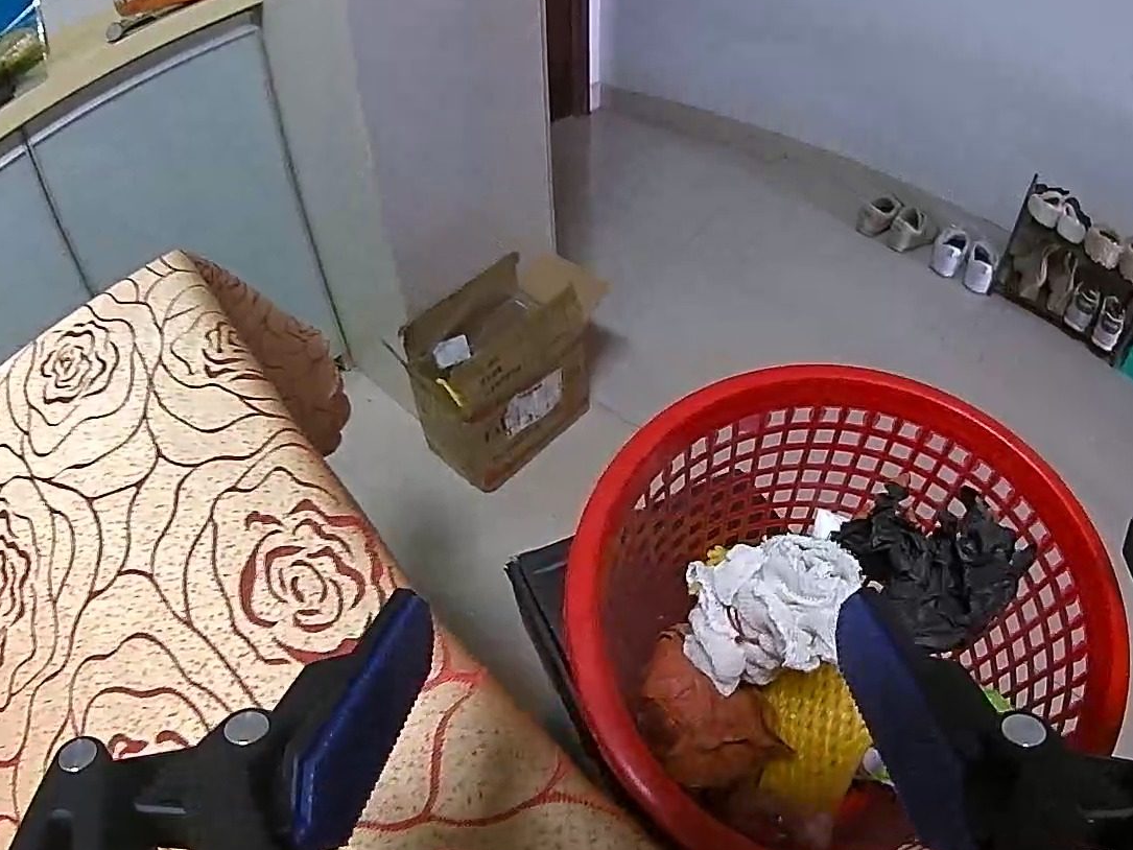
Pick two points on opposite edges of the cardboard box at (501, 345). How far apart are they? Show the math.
Physical size ≈ 29.7 cm
Endpoints: (455, 292), (569, 424)
Size in the image = √((569 − 455)² + (424 − 292)²) = 174 px
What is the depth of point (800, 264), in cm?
148.8
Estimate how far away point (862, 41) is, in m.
1.46
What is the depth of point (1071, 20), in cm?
103.9
